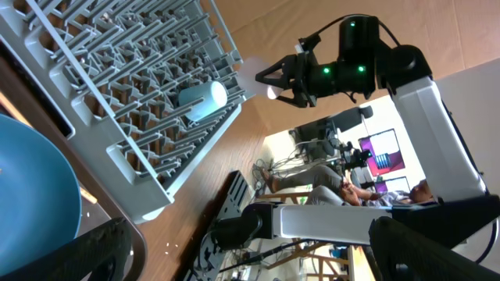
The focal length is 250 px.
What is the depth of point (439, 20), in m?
0.700
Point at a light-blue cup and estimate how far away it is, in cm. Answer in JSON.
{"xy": [211, 90], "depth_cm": 51.8}
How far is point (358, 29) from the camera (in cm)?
43.2
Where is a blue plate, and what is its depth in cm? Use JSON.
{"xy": [41, 199], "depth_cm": 29.0}
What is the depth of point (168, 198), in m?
0.351
